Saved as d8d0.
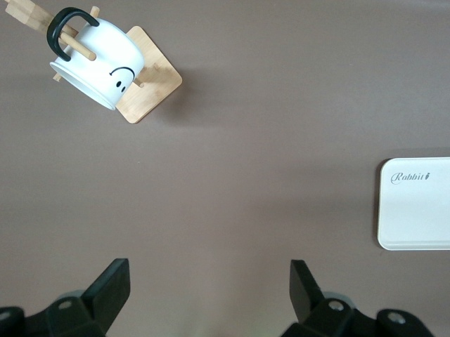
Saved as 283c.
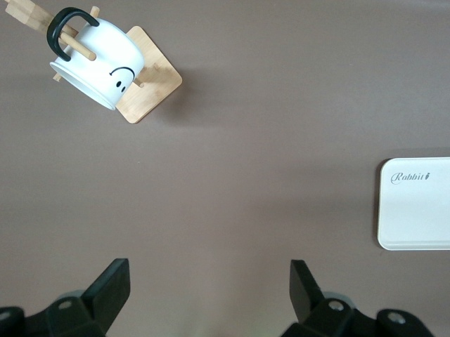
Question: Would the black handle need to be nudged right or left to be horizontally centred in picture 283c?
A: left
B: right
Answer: B

